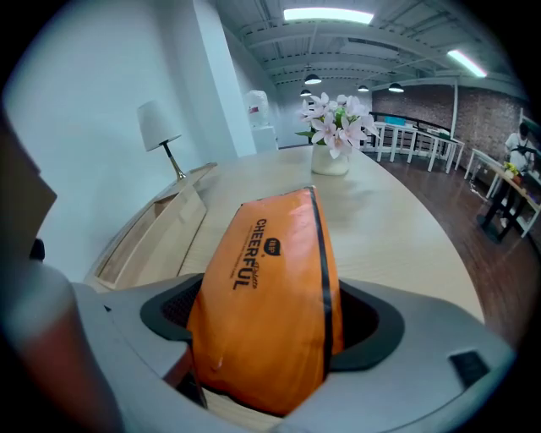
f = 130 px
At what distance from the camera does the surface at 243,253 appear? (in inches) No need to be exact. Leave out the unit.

4

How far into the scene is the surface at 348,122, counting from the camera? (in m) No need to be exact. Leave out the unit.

0.20

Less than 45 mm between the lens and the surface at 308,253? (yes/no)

no

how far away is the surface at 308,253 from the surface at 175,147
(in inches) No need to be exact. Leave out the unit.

39

